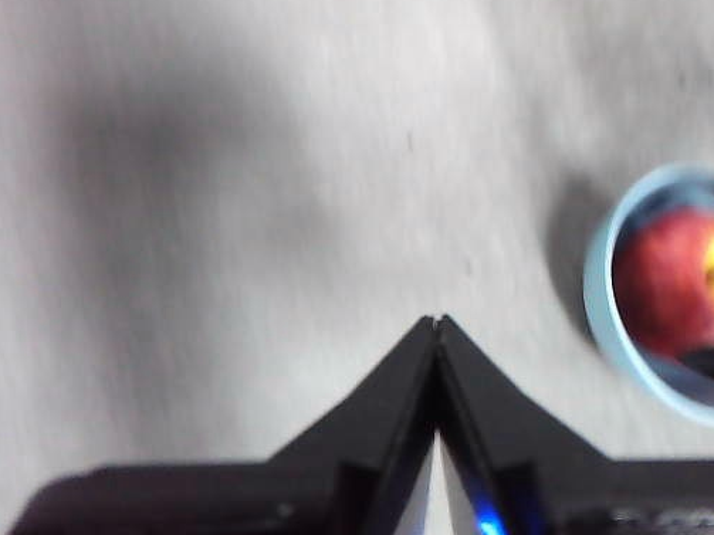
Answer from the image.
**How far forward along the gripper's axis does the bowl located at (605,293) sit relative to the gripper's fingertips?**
approx. 161 mm

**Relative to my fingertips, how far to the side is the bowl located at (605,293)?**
right: 78 mm

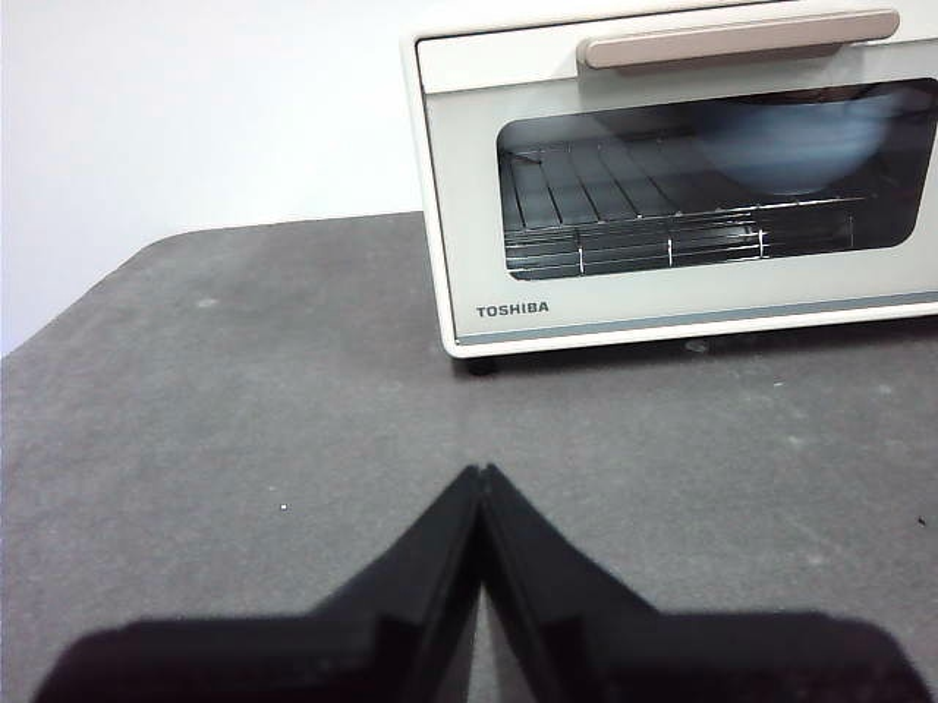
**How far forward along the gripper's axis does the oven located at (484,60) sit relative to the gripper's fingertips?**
approx. 240 mm

